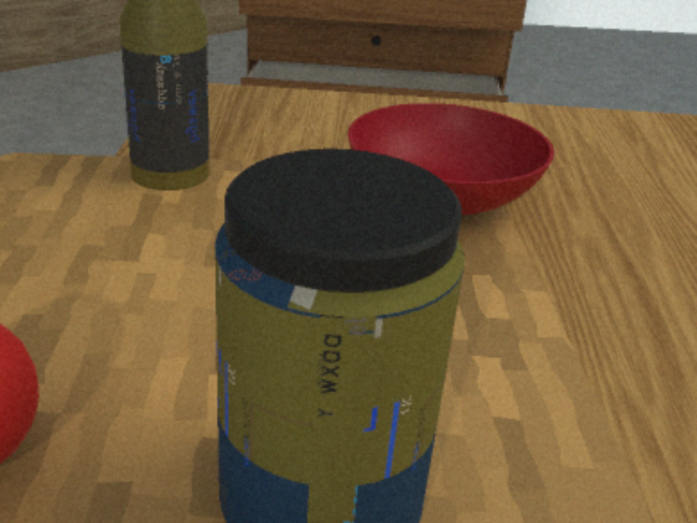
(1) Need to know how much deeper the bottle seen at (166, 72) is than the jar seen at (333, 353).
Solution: 28.9 centimeters.
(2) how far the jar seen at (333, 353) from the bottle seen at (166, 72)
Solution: 35.2 centimeters.
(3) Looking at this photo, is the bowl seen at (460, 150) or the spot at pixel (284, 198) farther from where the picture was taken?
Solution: The bowl seen at (460, 150).
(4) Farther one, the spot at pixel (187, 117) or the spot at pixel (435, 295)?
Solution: The spot at pixel (187, 117).
